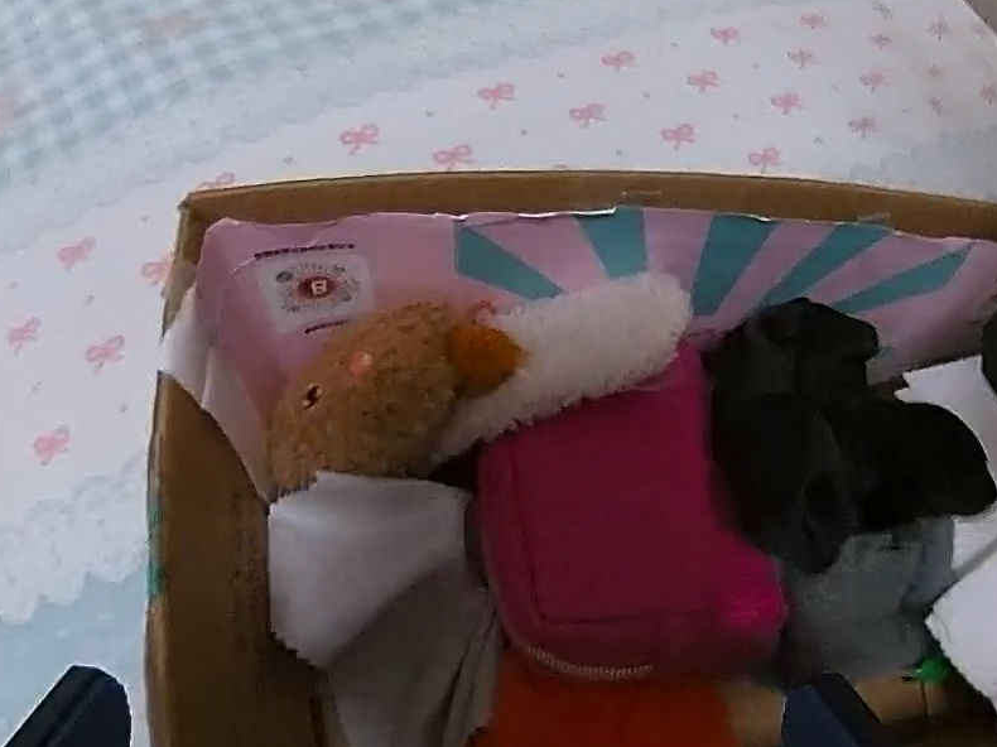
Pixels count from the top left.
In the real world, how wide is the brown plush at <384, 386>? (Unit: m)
Around 0.035 m.
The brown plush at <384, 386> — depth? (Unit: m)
Around 0.180 m.
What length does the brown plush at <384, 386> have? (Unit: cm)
Around 6.0 cm.
